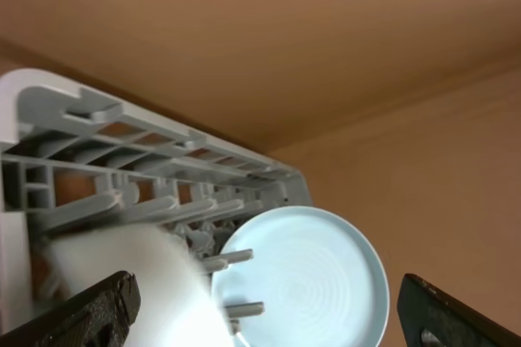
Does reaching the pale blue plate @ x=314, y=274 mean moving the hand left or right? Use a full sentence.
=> Horizontally, the pale blue plate is offset from the gripper to the right.
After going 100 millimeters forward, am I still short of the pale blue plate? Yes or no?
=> yes
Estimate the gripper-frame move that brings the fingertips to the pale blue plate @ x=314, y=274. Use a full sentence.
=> In the end effector's own frame, reaching the pale blue plate @ x=314, y=274 takes a move of 53 millimeters right, 174 millimeters down and 196 millimeters forward.
